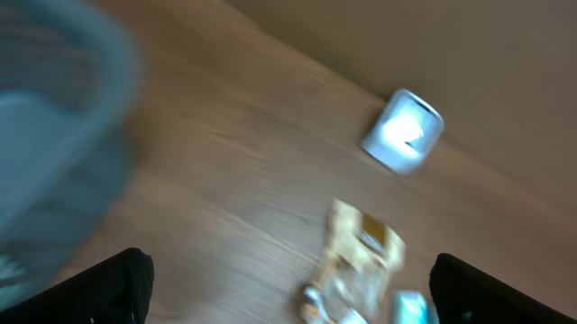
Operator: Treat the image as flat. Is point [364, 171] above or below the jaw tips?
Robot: above
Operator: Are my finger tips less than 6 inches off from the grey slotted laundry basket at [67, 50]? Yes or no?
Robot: no
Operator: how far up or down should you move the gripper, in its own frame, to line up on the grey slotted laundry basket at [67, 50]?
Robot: up 1.8 inches
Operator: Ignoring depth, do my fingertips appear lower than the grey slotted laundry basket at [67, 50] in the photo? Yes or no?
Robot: yes
